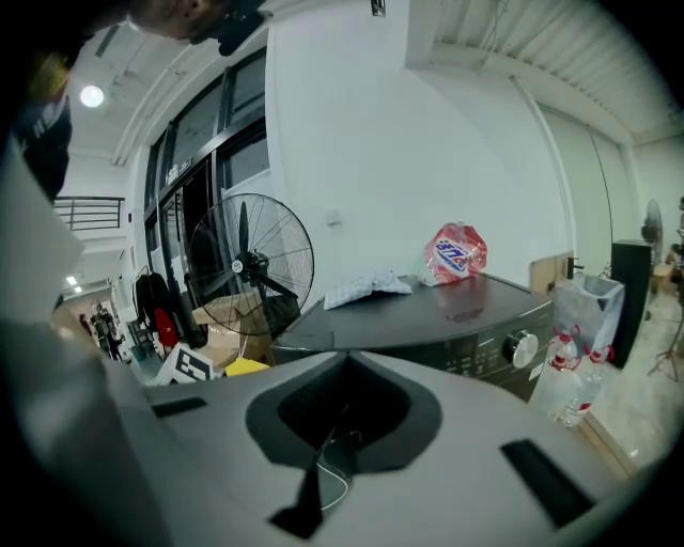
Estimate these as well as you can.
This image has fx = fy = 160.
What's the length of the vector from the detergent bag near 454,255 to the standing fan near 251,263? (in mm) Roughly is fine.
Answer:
926
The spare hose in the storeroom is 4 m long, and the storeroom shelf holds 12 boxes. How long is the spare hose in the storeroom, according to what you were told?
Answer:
4 m
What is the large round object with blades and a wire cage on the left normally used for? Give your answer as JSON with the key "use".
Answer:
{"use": "moving air to cool or ventilate a room"}
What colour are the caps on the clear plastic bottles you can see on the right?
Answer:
Red
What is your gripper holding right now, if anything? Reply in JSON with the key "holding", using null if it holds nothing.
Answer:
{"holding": null}
